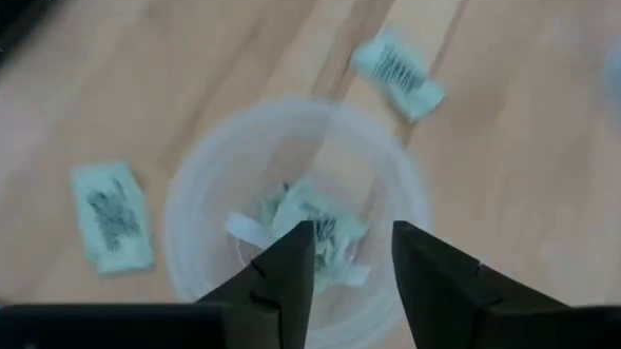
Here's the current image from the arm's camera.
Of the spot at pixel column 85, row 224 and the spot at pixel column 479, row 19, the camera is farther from the spot at pixel column 479, row 19.
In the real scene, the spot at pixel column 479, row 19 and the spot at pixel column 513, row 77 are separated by 4.9 cm, point to point.
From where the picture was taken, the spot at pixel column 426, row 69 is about 22.1 cm away.
